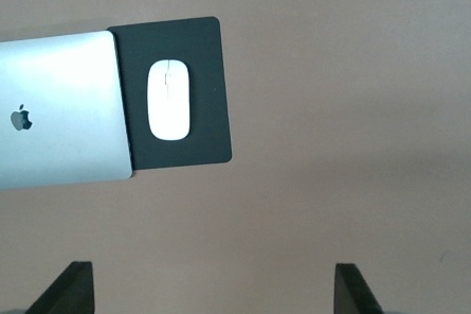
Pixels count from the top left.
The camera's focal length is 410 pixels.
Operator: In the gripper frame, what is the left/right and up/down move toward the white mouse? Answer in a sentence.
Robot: Move 88mm to the left and 102mm up to align with the white mouse.
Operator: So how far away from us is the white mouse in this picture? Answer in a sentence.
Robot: The camera is 567mm from the white mouse.
